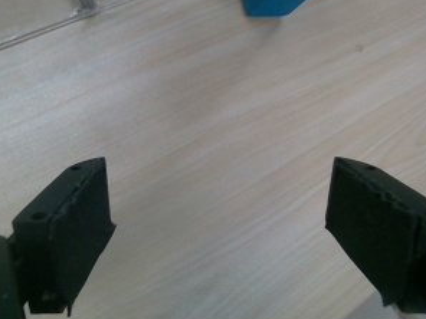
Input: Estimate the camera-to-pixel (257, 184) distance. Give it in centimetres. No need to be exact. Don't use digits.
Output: Eighteen centimetres
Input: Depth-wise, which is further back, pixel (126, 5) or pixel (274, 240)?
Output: Pixel (274, 240)
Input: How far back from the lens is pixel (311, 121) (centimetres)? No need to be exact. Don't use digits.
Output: Twenty centimetres
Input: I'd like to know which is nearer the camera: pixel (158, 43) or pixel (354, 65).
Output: Pixel (158, 43)
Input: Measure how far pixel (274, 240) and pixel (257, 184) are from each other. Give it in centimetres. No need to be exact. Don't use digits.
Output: Three centimetres
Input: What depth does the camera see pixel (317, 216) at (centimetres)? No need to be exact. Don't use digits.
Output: Twenty centimetres
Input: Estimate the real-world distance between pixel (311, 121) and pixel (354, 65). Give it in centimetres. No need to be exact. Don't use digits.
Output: Five centimetres
